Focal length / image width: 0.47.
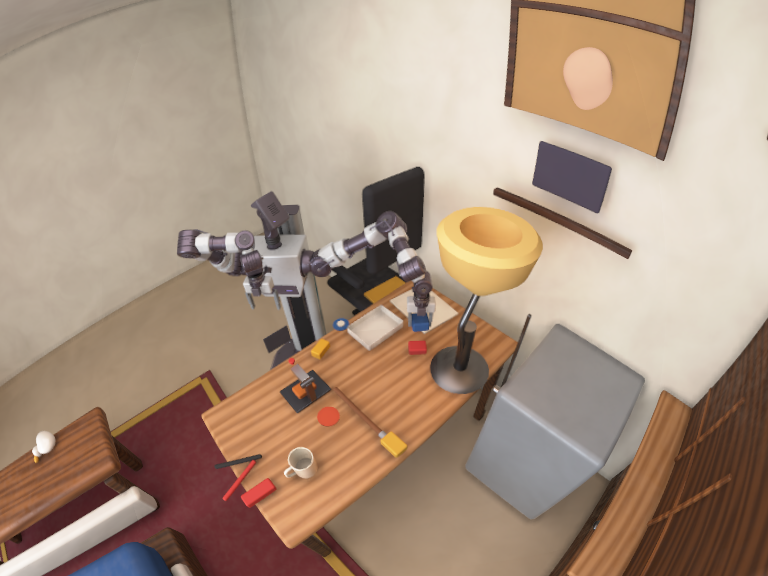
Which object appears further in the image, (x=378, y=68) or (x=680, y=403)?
(x=378, y=68)

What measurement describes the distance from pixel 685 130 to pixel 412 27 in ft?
3.873

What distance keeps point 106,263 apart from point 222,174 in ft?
4.615

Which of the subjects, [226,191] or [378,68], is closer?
[378,68]

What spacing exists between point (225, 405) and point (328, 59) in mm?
1920

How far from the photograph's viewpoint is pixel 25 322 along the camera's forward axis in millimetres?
2133

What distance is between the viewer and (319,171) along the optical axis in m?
2.463

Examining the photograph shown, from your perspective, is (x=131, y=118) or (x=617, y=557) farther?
(x=131, y=118)

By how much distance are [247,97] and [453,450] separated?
3.246 metres

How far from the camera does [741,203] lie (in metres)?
0.694

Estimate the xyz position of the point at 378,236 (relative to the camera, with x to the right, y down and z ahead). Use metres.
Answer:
(-0.022, -0.204, 1.417)

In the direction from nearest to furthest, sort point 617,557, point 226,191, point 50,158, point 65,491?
point 617,557 → point 65,491 → point 50,158 → point 226,191

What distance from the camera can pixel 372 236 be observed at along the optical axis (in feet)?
4.614

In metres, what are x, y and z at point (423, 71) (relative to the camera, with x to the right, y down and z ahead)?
(0.177, -0.969, 1.402)

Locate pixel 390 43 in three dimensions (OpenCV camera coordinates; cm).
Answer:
(3.1, -116.3, 143.7)

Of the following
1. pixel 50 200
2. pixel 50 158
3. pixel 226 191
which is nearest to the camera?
pixel 50 158

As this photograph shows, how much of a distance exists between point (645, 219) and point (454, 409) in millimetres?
1022

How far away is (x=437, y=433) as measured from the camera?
2010 millimetres

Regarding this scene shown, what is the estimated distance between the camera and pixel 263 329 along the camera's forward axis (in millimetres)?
2681

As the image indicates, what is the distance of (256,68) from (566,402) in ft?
10.106

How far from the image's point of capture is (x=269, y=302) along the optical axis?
2.912 meters

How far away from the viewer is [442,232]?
106.6 cm

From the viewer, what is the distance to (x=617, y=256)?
115.5 cm
